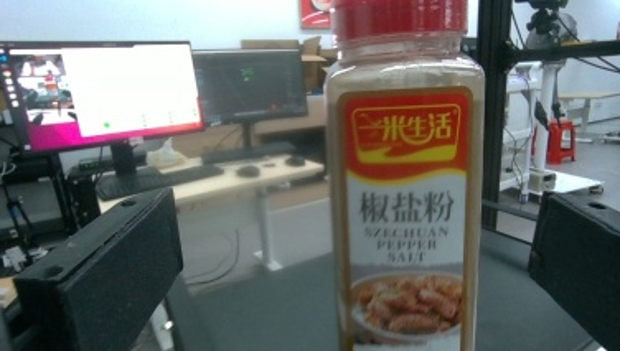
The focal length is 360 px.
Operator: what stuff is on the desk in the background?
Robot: monitors, a keyboard and mice
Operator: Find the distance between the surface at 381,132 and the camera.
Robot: about 0.15 meters
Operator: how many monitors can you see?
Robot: two
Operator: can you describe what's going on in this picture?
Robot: a clear plastic bottle with a red lid and a red and white label stands upright between two black gripper jaws. behind it is a workspace with a desk, two monitors, a keyboard and some boxes. there's also some white equipment and a red stool off to the right.
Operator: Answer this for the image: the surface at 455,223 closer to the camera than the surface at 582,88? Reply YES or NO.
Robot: YES
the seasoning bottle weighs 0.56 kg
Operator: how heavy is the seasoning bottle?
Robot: 0.56 kg
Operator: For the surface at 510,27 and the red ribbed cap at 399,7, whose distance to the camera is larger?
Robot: the surface at 510,27
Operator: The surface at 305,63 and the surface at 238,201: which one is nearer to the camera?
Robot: the surface at 238,201
